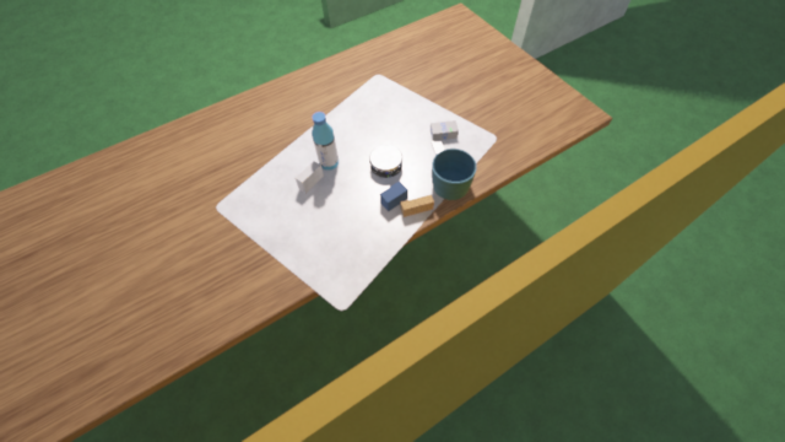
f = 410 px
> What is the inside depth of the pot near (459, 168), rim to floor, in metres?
roughly 0.073 meters
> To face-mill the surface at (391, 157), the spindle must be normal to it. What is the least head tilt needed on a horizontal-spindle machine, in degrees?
roughly 90°
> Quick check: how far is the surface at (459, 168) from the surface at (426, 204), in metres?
roughly 0.146 meters
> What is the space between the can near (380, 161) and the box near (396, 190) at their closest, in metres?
roughly 0.042 meters
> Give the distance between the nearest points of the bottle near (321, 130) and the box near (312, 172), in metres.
roughly 0.016 meters
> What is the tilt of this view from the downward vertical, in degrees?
roughly 32°
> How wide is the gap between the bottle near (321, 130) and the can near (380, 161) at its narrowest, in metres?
roughly 0.080 meters
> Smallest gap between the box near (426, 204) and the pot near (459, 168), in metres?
roughly 0.023 meters
